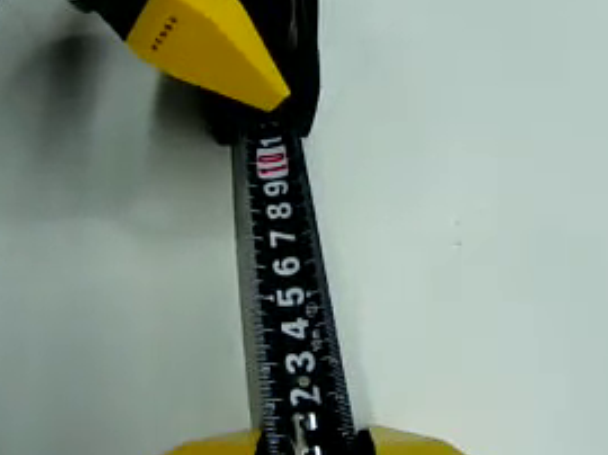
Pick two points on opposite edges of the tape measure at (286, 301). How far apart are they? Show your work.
True size ~ 2.4 cm
Opposite edges: (244, 309), (326, 294)
Size in pixels = sqrt((326 - 244)**2 + (309 - 294)**2) = 83 px
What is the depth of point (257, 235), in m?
0.143
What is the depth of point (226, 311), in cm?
14.6
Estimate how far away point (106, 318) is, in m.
0.145
